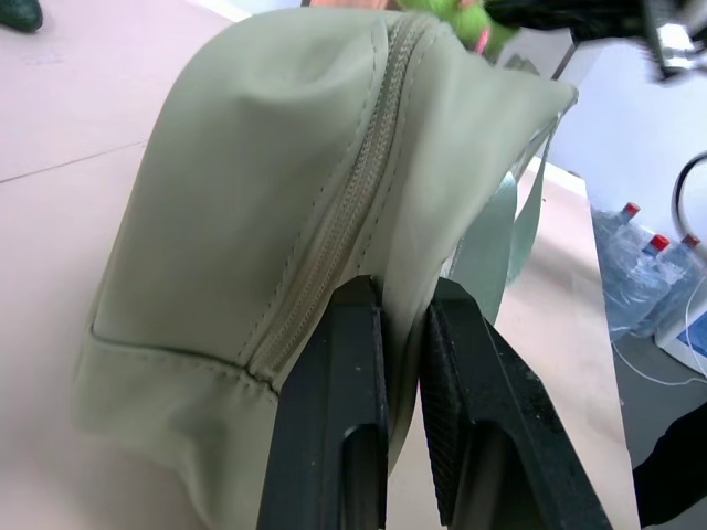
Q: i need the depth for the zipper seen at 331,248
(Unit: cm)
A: It's roughly 10 centimetres from the lens.
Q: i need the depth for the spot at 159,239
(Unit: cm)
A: It's roughly 10 centimetres from the lens.
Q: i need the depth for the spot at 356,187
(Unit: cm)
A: It's roughly 10 centimetres from the lens.
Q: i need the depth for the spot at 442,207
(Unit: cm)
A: It's roughly 8 centimetres from the lens.
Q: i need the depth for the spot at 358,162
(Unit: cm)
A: It's roughly 10 centimetres from the lens.
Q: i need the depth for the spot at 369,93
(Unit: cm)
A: It's roughly 10 centimetres from the lens.
